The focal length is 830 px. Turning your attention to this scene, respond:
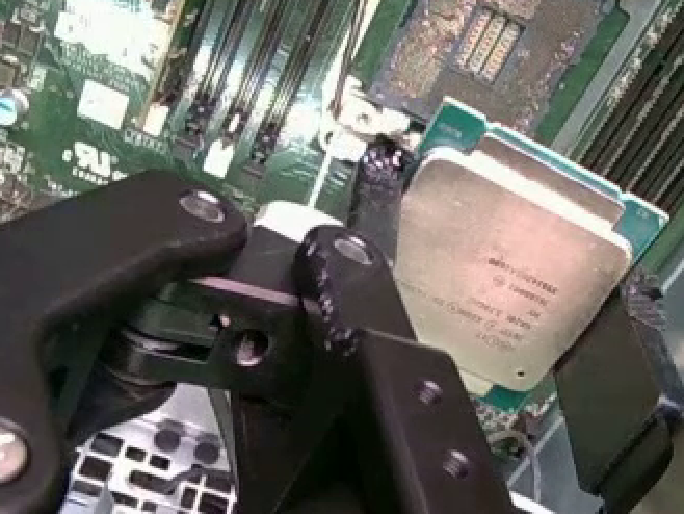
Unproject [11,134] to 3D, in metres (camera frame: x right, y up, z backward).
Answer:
(-0.101, 0.037, -0.268)

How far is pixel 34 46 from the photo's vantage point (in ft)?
0.83

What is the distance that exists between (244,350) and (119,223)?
0.93 inches

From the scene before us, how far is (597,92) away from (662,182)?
3.7 cm

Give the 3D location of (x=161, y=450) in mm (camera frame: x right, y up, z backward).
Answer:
(-72, -78, -338)

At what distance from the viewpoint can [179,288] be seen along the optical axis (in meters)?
0.10

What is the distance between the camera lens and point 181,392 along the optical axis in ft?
1.10

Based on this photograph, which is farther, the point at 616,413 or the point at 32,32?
the point at 32,32

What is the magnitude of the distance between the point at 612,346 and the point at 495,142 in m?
0.04

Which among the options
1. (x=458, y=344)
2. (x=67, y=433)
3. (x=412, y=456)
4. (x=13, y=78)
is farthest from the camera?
(x=13, y=78)

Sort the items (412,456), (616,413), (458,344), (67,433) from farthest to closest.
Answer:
(458,344), (616,413), (67,433), (412,456)

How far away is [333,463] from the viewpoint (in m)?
0.09

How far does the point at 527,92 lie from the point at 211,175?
0.10 m

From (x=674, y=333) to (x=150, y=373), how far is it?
200 millimetres

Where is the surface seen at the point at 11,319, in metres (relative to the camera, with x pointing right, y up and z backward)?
(-0.029, -0.006, -0.077)

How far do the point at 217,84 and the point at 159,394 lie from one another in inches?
6.35

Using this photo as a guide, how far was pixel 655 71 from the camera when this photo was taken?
0.24 m

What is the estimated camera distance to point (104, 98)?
10.21 inches

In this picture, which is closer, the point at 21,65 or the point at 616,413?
the point at 616,413

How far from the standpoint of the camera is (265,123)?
10.10 inches

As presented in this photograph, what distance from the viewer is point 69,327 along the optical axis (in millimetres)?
83

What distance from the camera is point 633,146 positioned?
250mm

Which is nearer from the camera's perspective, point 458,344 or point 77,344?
point 77,344
